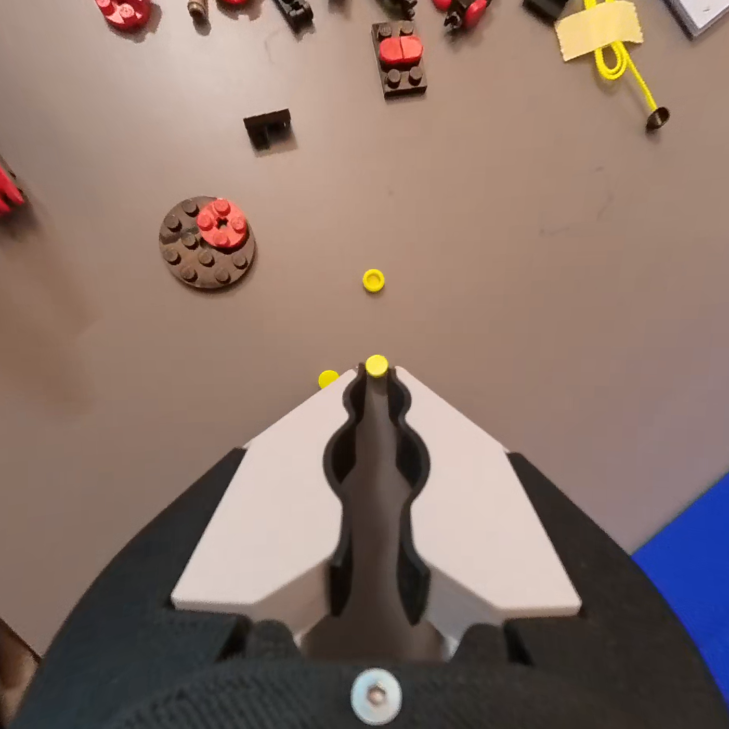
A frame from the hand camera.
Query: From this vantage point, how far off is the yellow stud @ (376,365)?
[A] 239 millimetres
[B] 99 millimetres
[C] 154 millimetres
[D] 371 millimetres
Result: C
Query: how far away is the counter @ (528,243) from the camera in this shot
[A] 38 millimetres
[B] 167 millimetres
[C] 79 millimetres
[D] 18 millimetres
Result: B
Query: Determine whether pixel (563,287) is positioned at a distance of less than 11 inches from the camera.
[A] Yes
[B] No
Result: A
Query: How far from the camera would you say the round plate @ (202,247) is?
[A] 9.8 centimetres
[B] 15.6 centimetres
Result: B
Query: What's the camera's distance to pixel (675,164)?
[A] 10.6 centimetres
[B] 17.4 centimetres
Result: B
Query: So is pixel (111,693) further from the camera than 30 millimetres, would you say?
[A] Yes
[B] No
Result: A
